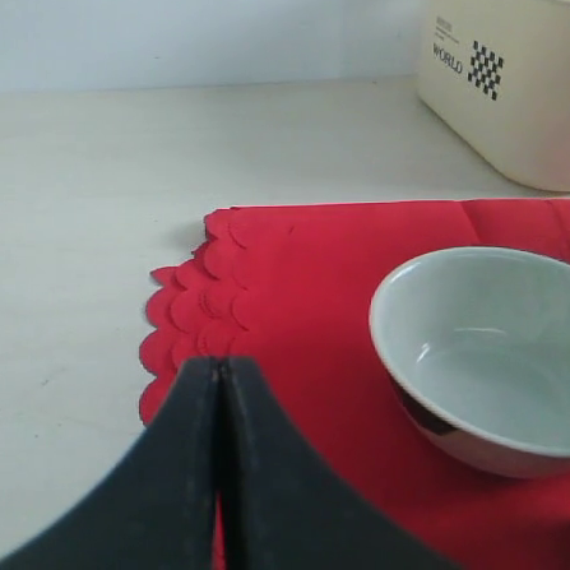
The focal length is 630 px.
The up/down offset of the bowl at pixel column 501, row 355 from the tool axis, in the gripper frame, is 4.2 inches down.
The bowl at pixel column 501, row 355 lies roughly 10.4 inches from the fingertips.
